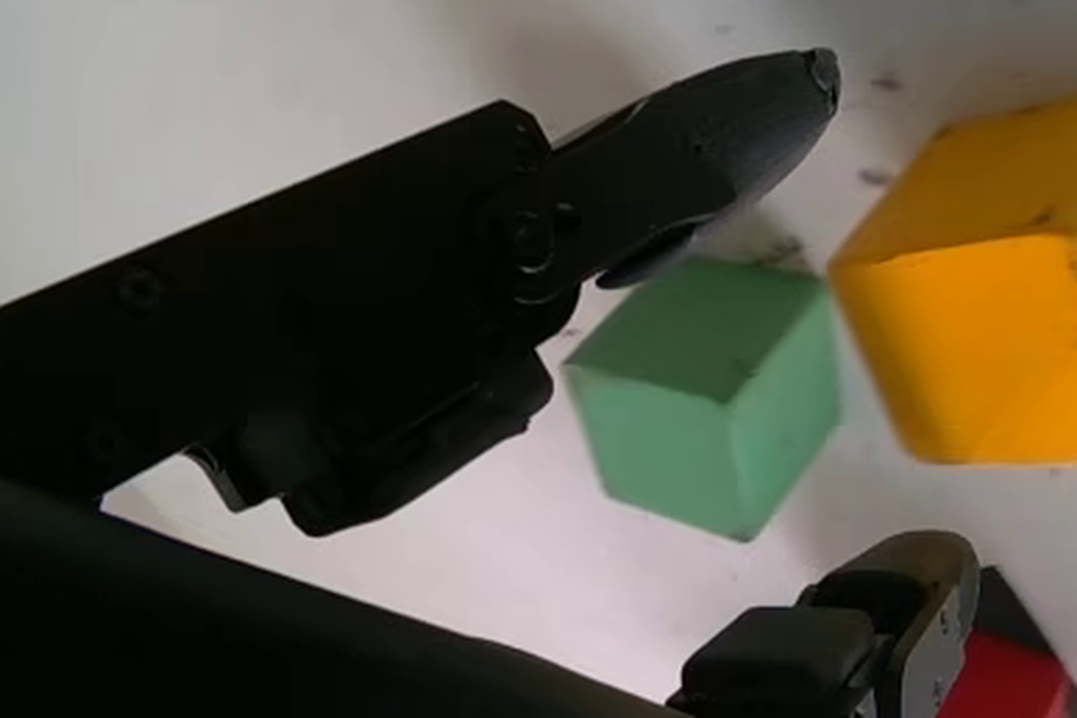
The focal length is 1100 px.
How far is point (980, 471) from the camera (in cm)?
27.5
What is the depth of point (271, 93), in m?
0.334
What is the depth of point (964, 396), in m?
0.198
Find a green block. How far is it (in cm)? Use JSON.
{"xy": [708, 385], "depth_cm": 24.2}
